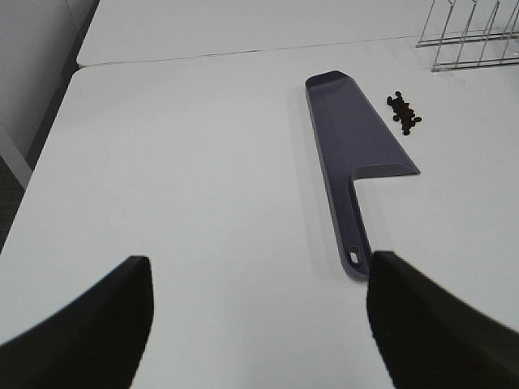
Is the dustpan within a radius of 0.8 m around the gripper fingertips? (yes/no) yes
